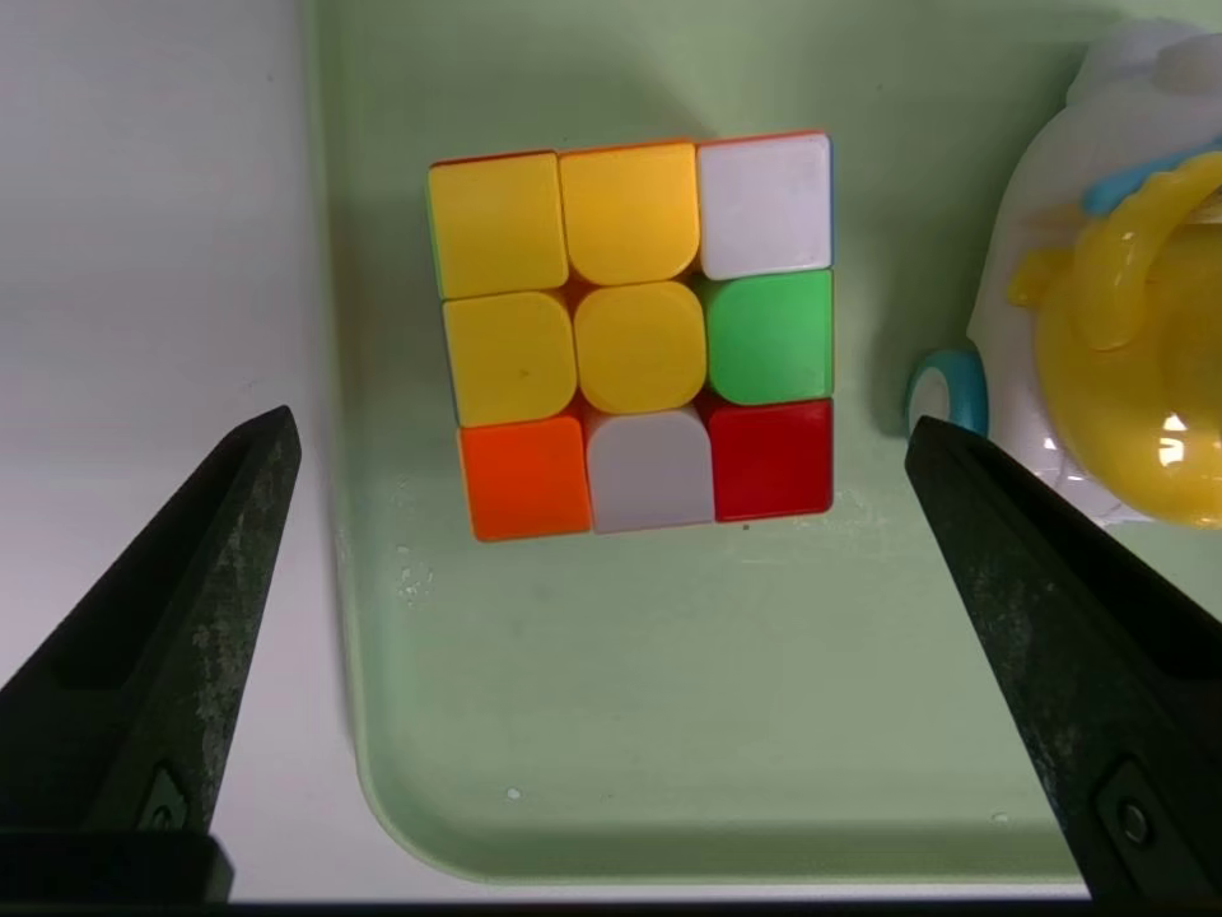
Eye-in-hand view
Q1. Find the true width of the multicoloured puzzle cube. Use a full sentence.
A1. The width of the multicoloured puzzle cube is 2.2in.

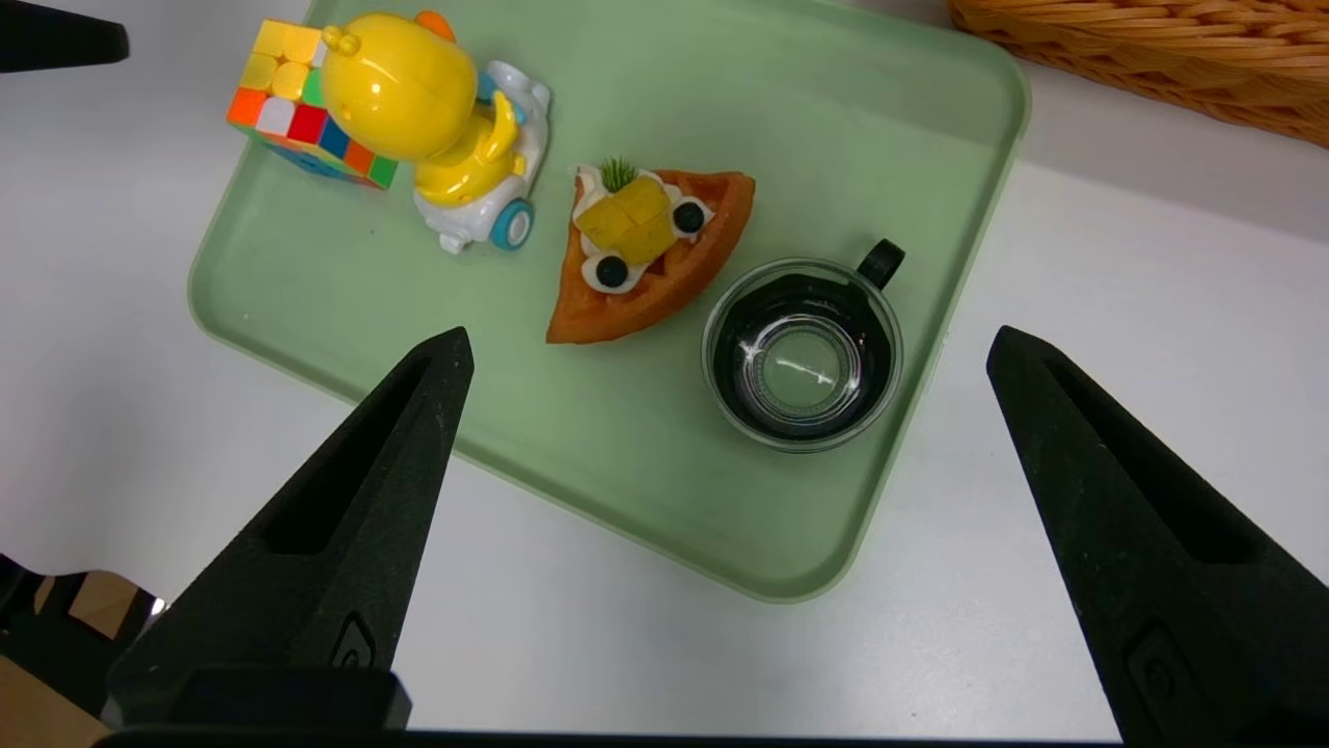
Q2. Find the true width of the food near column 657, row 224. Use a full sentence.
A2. The width of the food near column 657, row 224 is 2.7in.

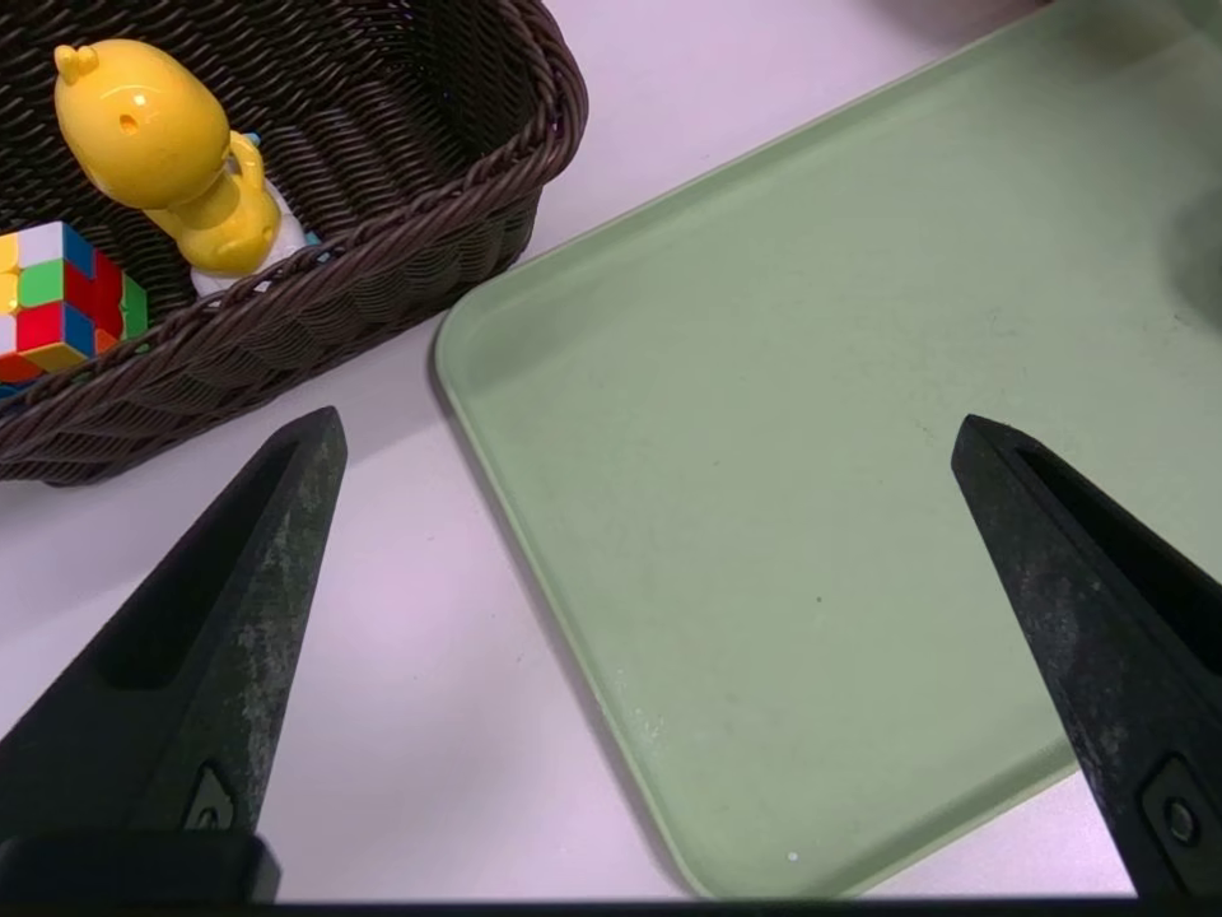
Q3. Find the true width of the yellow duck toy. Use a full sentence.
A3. The width of the yellow duck toy is 1.9in.

